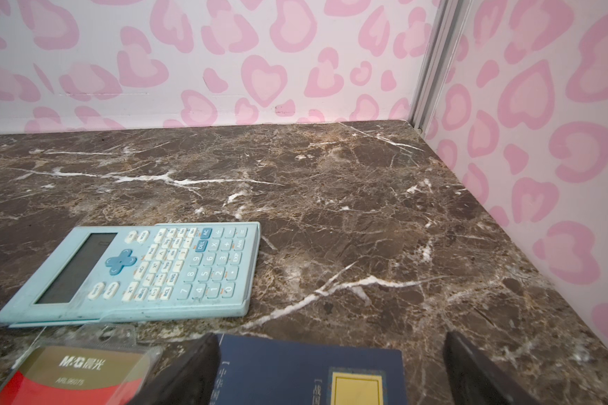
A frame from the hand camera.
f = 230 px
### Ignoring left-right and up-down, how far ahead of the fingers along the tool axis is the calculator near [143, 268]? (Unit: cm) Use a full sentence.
Ignoring sideways offset, the calculator near [143, 268] is ahead of the fingertips along the approach axis by 8.1cm.

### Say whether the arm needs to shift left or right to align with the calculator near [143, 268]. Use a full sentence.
With respect to the fingers, the calculator near [143, 268] is located on the left.

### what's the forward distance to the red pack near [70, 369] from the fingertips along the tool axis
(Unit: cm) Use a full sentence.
In the pointing direction, the distance still to close between the jaws and the red pack near [70, 369] is 2.3cm.

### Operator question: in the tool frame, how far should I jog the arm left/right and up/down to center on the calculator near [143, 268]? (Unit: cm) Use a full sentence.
Aligning the claw with the calculator near [143, 268] in gripper coordinates takes 15.2cm to the left and 4.5cm down.

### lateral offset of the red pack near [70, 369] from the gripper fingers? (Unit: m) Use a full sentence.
In the left-right direction, the red pack near [70, 369] is displaced from the claw by 0.165m to the left.

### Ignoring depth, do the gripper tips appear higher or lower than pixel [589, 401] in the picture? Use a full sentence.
In the picture, the gripper tips appear higher than pixel [589, 401].

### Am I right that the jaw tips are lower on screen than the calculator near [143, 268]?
Yes.

